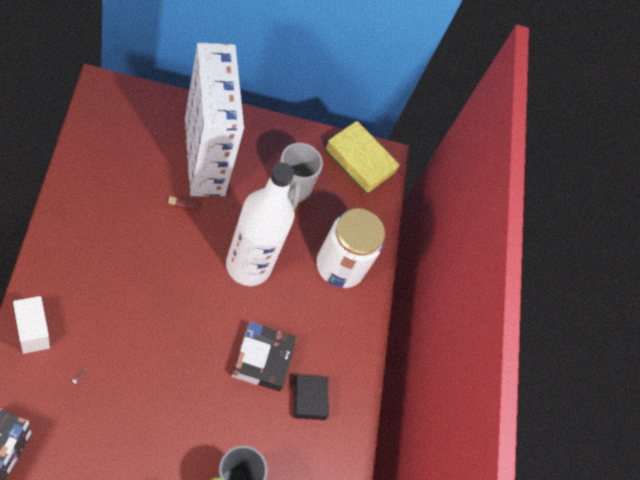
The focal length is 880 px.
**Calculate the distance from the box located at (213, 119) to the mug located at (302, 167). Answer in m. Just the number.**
0.27

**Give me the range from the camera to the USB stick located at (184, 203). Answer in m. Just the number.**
1.48

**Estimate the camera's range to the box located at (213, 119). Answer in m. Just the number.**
1.32

